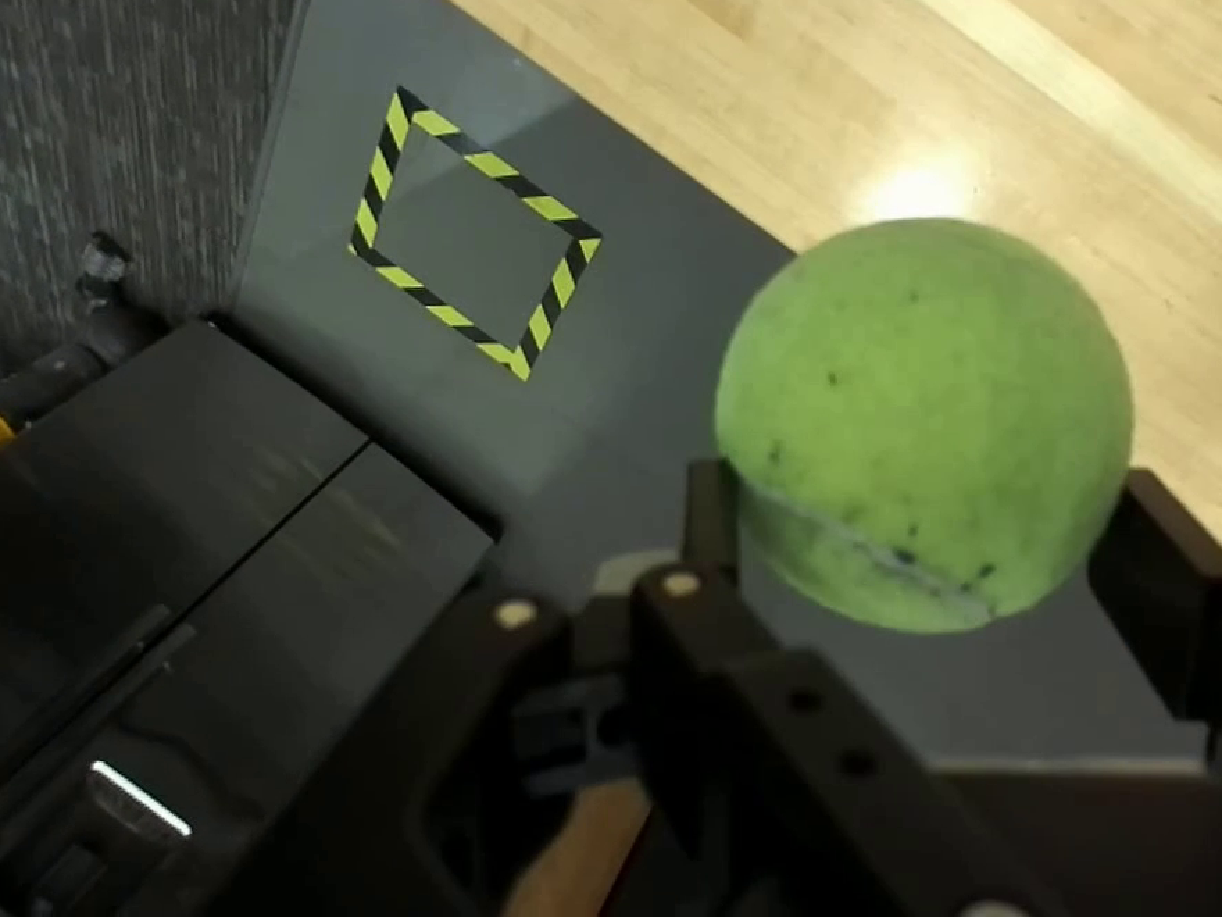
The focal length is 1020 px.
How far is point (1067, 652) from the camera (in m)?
2.114
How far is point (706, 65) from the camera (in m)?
0.610
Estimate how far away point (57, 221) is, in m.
2.491
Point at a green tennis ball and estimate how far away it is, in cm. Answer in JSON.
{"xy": [924, 386], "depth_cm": 14.0}
